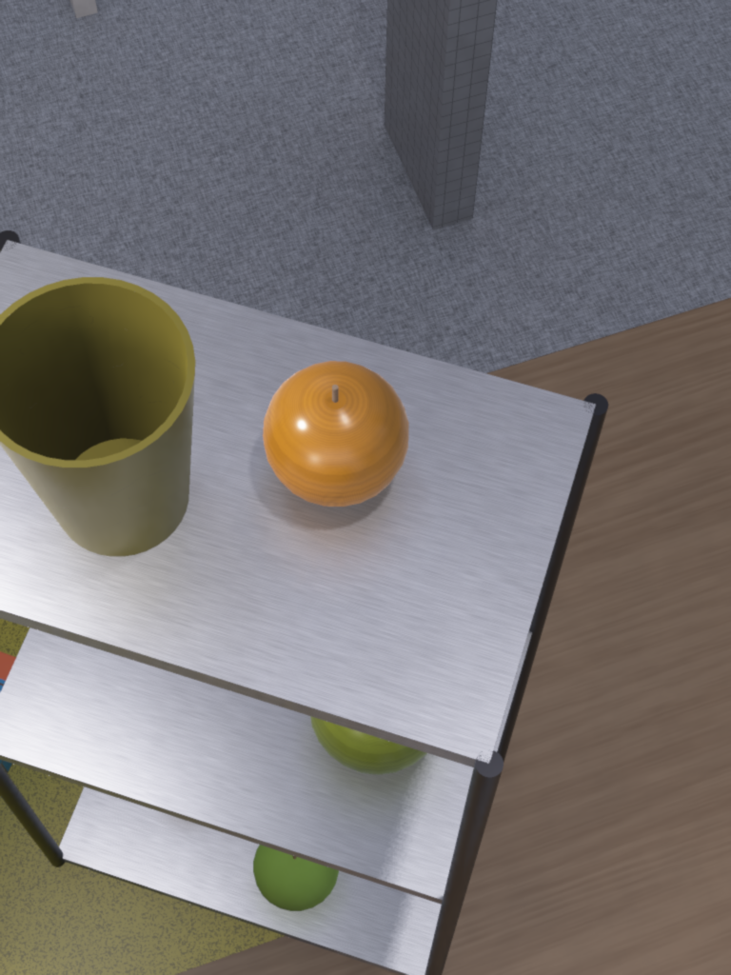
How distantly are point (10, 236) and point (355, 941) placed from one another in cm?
59.9

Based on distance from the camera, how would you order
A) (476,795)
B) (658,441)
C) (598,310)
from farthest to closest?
(598,310) > (658,441) > (476,795)

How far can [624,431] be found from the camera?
4.272 ft

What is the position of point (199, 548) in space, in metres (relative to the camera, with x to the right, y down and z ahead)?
(-0.071, 0.026, 0.656)

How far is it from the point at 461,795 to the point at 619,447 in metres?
0.494

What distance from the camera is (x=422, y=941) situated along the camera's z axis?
109.8 centimetres

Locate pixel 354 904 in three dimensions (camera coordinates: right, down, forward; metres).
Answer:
(-0.008, 0.301, 1.110)

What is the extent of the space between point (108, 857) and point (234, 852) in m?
0.093

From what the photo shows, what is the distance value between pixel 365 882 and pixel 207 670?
53.4 cm

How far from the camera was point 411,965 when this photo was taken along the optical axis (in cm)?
109.1

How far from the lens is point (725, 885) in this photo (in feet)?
3.707

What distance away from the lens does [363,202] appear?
2.557m

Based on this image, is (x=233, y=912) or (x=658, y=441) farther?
(x=658, y=441)

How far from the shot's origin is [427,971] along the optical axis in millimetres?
1031

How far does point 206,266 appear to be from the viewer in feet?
8.193

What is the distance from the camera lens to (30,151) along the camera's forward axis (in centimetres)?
260.1

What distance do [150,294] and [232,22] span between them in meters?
2.281

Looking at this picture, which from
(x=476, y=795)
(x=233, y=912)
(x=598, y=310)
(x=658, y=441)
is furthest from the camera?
(x=598, y=310)

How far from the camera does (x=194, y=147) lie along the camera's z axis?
260.8 cm

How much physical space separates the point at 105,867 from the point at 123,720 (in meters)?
0.270

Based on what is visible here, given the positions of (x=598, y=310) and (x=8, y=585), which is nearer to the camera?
(x=8, y=585)

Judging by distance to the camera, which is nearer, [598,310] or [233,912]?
[233,912]

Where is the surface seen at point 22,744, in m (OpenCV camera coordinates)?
(-0.199, 0.149, 0.890)
